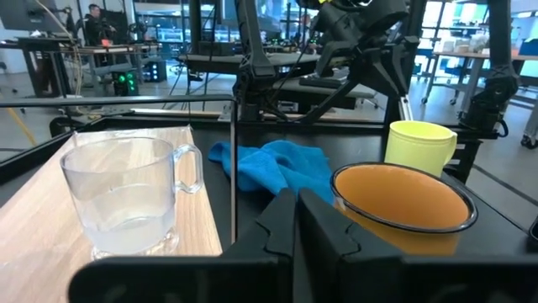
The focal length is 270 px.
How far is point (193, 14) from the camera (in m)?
1.080
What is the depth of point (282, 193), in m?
0.100
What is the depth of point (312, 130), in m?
0.703
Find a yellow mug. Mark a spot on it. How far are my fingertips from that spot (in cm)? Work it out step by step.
Where the fingertips would meet: pixel (296, 201), depth ~ 11.0 cm
Yellow mug: pixel (421, 146), depth ~ 38.4 cm
Ahead = object depth - fingertip depth = 38.4 - 11.0 = 27.4 cm
Right of the fingertips ~ 20.4 cm
Down from the fingertips ~ -3.0 cm
Total distance = sqrt(ahead**2 + right**2 + down**2) = sqrt(27.4**2 + 20.4**2 + (-3.0)**2) = 34.3 cm
